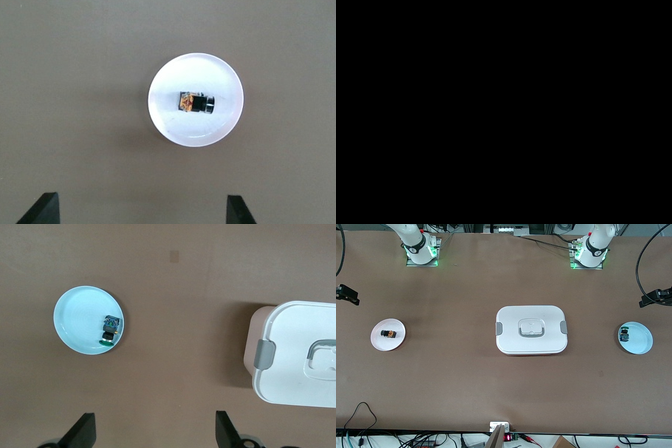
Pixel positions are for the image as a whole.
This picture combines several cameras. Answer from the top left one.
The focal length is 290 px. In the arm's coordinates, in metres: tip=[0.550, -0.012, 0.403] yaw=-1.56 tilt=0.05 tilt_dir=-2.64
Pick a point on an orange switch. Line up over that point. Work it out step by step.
Orange switch: at (192, 103)
Going straight down, the gripper lands at: (151, 96)
Offset right in the picture ≈ 0.079 m
Offset up in the picture ≈ -0.012 m
Picture right, in the arm's axes = (cos(yaw), sin(yaw)) = (cos(-1.56), sin(-1.56)) = (0.011, -1.000)
Picture up, in the arm's axes = (-sin(yaw), cos(yaw)) = (1.000, 0.011)
Move = offset right × picture right + offset up × picture up = 0.079 × (0.011, -1.000) + (-0.012) × (1.000, 0.011) = (-0.011, -0.079) m
New position = tip + move = (0.550, -0.012) + (-0.011, -0.079) = (0.539, -0.091) m
Length of the move = √((-0.011)² + (-0.079)²) = 0.080 m
Lined up before moving (within 0.02 m)? 0.080 ≥ 0.02, so no
